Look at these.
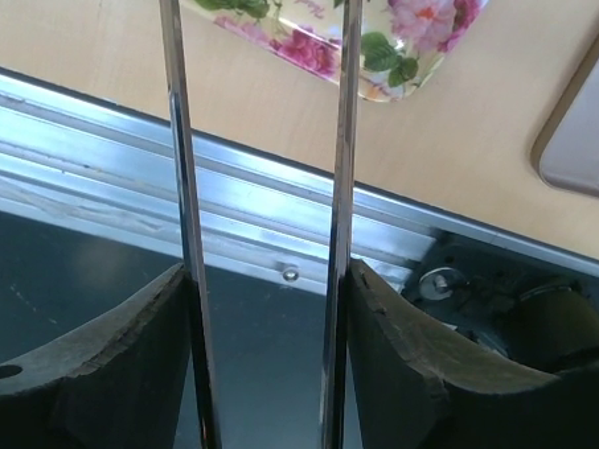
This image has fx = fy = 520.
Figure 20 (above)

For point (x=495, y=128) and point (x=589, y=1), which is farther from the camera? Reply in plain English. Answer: Point (x=495, y=128), by depth.
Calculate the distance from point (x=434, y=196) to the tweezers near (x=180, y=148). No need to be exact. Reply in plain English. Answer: Roughly 6 inches.
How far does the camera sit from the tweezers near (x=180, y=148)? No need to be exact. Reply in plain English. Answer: Looks like 11 inches.
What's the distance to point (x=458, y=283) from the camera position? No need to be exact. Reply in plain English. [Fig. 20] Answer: 15 inches.
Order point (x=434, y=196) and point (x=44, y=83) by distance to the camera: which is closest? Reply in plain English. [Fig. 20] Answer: point (x=44, y=83)
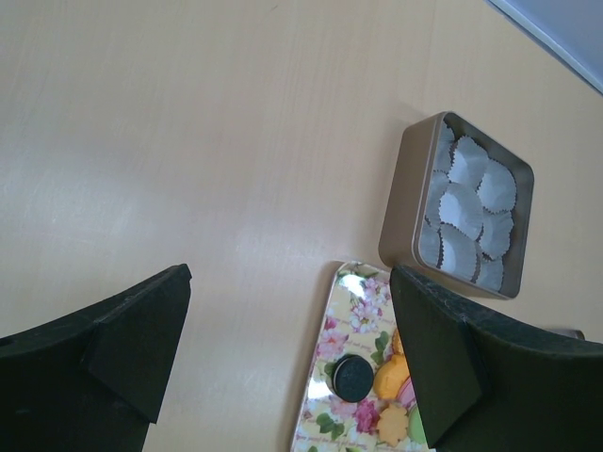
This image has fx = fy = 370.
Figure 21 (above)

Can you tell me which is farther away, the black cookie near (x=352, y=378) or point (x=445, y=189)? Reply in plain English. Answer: Looks like point (x=445, y=189).
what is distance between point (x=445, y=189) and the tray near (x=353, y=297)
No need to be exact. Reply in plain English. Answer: About 7 inches, straight-line.
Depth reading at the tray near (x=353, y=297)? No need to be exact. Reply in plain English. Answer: It's roughly 16 inches from the lens.
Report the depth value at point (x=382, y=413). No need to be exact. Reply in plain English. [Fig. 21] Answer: 15 inches from the camera.
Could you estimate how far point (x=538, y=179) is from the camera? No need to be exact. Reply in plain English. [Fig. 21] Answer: Depth: 23 inches.
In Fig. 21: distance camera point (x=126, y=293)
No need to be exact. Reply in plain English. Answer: I'd say 4 inches.
